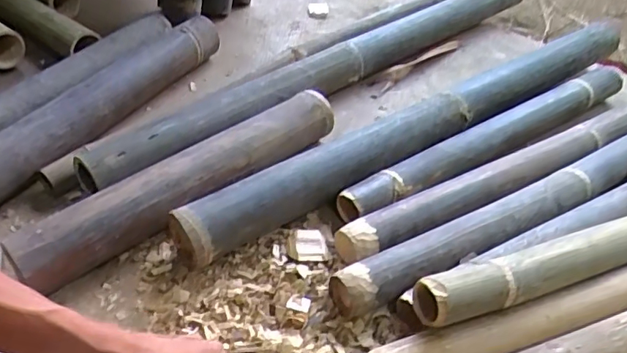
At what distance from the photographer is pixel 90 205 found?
0.640 metres

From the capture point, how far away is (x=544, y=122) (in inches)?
32.78

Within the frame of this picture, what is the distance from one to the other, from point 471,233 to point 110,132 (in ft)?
1.738

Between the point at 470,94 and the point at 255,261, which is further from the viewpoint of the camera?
the point at 470,94

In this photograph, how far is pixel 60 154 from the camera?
742 mm

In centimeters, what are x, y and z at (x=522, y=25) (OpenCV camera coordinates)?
(52.0, -37.4, 140.1)

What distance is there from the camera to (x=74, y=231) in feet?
1.980

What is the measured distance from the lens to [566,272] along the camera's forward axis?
60.0 cm

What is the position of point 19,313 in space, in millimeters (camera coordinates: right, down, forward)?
(-185, 85, 318)

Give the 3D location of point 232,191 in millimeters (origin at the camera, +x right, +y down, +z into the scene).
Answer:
(-103, 19, 665)

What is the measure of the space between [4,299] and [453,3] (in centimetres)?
89.7

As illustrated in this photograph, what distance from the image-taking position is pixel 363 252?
0.645m

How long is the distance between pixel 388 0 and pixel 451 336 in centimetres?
67.9

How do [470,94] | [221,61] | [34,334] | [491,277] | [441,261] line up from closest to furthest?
[34,334]
[491,277]
[441,261]
[470,94]
[221,61]

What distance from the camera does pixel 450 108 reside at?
2.614ft

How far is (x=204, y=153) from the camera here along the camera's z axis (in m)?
0.722

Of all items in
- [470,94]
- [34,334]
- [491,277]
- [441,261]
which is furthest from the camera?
[470,94]

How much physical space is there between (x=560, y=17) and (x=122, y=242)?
4.141 feet

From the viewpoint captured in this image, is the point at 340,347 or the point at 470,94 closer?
the point at 340,347

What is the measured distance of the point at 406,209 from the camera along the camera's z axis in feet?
2.268

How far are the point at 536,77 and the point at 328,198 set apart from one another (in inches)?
15.96

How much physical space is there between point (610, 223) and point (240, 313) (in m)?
0.458

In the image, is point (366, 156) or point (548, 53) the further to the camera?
point (548, 53)
